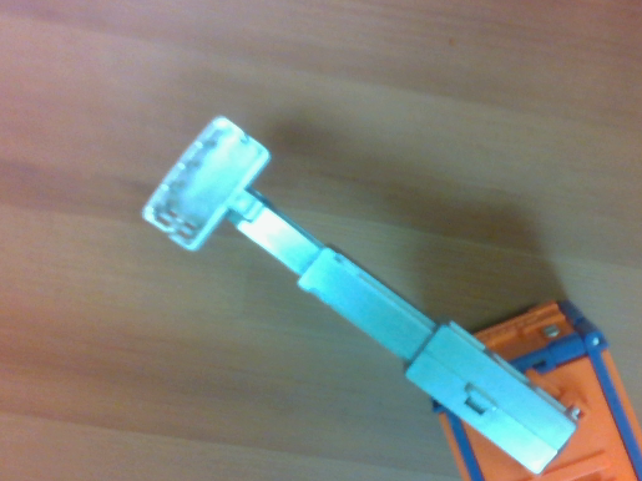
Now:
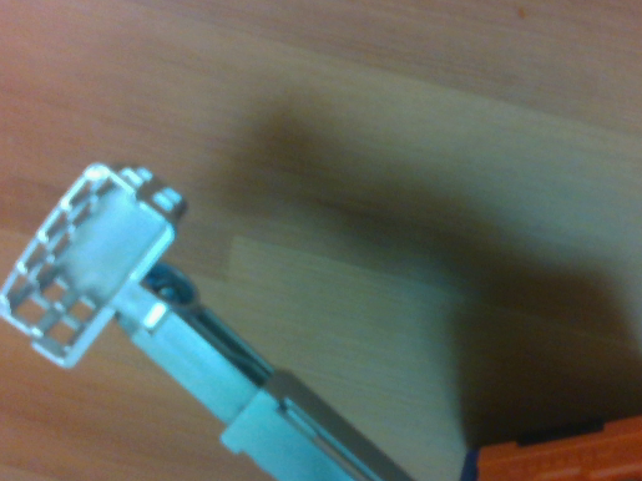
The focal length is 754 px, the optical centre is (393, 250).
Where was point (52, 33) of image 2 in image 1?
[139, 70]
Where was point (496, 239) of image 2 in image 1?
[446, 191]
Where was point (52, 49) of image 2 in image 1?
[139, 82]
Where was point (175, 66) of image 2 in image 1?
[225, 88]
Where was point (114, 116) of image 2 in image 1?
[181, 126]
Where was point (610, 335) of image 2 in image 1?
[525, 252]
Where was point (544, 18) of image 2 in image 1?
[465, 42]
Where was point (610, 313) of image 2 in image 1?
[523, 235]
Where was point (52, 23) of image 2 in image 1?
[140, 64]
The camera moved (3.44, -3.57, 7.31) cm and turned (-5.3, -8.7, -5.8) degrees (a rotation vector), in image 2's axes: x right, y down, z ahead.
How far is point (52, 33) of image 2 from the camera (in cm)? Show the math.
Match in image 1: (139, 70)
Lens distortion: small
With the camera's turn undone = (139, 70) rotated by (5.3, 8.7, 5.8) degrees = (278, -17)
Disparity in x = 278 - 52 = 226 px
Pixels from centre = 278 - 393 = -115 px
Depth = (focal length * move right - pixels from centre * move ahead) / disparity = (754 * 3.44 - (-115) * 7.31) / 226 = (2593.76 - (-840.65)) / 226 = 3434.41 / 226 = 15.2 cm
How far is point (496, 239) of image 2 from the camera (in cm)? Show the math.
Match in image 1: (446, 191)
Lens distortion: small
With the camera's turn undone = (446, 191) rotated by (5.3, 8.7, 5.8) degrees = (574, 130)
Disparity in y = 130 - 239 = -109 px
Pixels from centre = 130 - 250 = -120 px
Depth = (focal length * move down - pixels from centre * move ahead) / disparity = (754 * (-3.57) - (-120) * 7.31) / (-109) = (-2691.78 - (-877.2)) / (-109) = -1814.58 / (-109) = 16.6 cm
